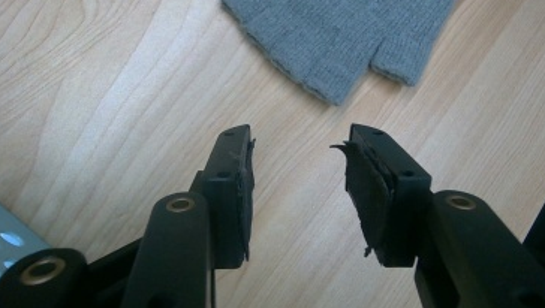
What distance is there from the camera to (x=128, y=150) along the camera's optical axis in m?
0.17

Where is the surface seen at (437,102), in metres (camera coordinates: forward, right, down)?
(0.196, 0.101, -0.031)

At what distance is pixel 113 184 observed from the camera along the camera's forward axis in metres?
0.16

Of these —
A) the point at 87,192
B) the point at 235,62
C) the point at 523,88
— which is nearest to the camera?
the point at 87,192

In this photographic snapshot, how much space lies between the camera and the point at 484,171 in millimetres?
192

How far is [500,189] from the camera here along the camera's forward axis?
0.19 m

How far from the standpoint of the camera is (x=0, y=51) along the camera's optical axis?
0.17 metres

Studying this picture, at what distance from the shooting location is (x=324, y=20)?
18.6 cm

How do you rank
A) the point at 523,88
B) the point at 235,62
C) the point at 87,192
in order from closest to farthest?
the point at 87,192
the point at 235,62
the point at 523,88

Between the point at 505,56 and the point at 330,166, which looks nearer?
the point at 330,166

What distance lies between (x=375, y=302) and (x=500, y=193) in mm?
101

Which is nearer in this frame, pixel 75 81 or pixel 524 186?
pixel 75 81

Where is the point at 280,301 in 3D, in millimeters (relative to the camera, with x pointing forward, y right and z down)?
(165, 4, 76)

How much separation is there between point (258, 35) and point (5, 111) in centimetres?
13.5

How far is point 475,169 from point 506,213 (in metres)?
0.03

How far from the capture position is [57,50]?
0.564ft

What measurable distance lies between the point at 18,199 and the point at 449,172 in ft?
0.76

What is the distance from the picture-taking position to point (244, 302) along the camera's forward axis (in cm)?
16.2

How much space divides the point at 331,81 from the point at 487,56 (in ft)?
0.37

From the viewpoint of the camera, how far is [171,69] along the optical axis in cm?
17.8

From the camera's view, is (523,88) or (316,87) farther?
(523,88)

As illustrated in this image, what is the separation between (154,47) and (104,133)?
0.179 ft

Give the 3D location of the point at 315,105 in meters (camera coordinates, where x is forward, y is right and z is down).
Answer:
(0.185, 0.024, -0.028)
